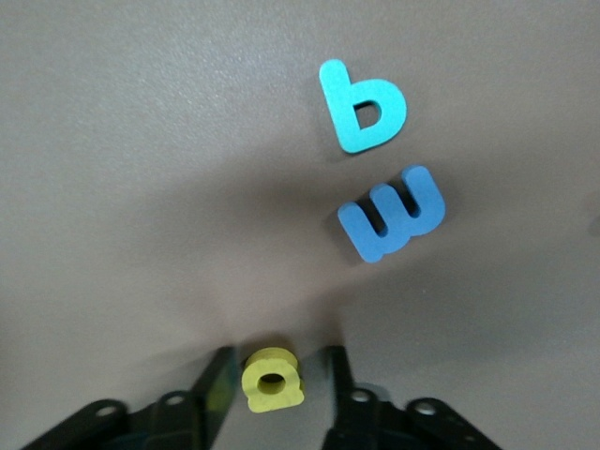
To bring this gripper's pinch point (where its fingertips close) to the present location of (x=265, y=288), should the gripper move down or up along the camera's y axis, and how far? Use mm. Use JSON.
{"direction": "up", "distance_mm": 39}

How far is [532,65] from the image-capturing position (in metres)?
0.128

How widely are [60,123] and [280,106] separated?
0.259ft

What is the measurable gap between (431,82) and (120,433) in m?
0.151

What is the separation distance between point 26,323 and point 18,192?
0.054 m

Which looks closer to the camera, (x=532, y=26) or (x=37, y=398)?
(x=532, y=26)

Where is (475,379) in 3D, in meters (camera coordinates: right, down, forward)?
(0.076, 0.066, 0.158)

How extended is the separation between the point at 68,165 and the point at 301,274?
96mm

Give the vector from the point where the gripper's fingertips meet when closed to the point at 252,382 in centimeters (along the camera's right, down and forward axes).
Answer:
(-1.0, 0.1, -1.4)

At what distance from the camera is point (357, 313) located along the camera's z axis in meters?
0.149

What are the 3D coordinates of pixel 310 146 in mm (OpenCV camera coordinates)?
(3, -30, 133)

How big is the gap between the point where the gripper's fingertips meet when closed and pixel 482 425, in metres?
0.096

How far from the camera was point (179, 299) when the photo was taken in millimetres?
146

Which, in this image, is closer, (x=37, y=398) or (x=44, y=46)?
(x=44, y=46)

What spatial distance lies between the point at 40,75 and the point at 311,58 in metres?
0.094

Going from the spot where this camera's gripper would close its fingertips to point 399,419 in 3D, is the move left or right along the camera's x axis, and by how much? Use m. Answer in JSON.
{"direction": "right", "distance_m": 0.040}

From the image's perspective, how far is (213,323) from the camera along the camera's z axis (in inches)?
5.87

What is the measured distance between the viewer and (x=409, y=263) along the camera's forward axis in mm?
145

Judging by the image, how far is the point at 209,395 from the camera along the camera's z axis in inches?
4.94

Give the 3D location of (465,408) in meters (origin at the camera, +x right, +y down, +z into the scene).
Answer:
(0.073, 0.080, 0.162)

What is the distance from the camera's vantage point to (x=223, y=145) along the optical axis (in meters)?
0.132

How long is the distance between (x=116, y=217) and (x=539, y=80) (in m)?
0.163

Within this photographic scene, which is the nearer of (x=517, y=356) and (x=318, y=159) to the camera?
(x=318, y=159)

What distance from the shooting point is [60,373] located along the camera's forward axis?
15.3 centimetres

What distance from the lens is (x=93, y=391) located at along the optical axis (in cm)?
15.5
